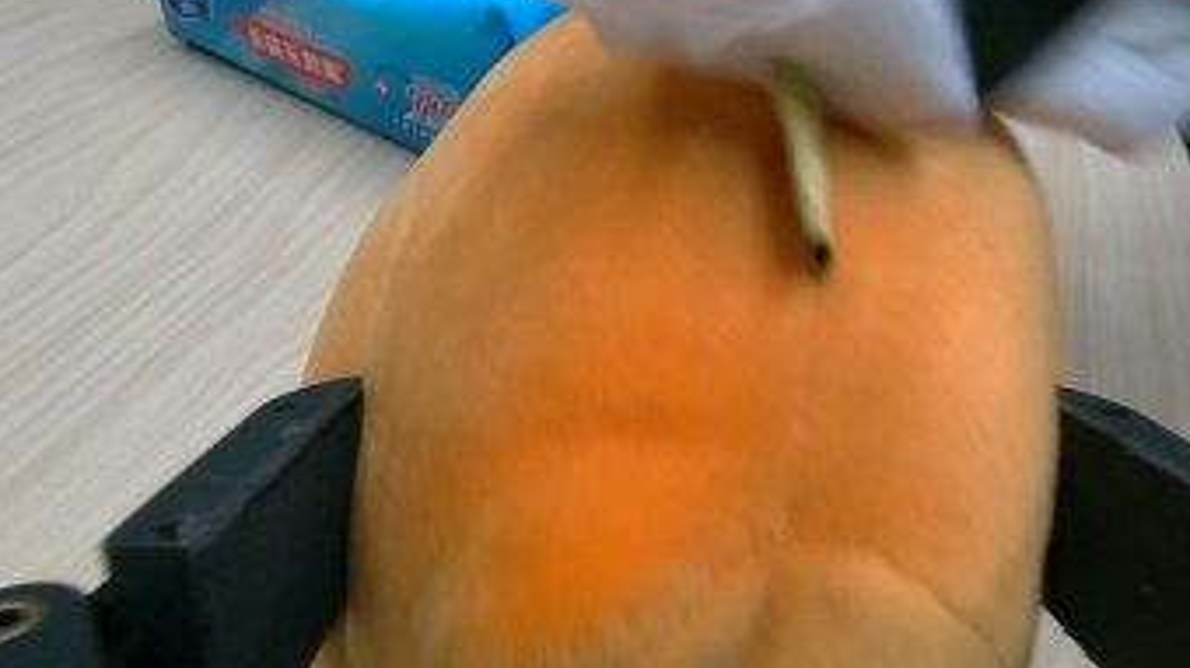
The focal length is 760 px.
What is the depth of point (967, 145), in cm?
7.2
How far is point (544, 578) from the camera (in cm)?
6.4
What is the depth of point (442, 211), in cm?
7.8
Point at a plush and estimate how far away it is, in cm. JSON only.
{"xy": [701, 512], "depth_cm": 6.4}
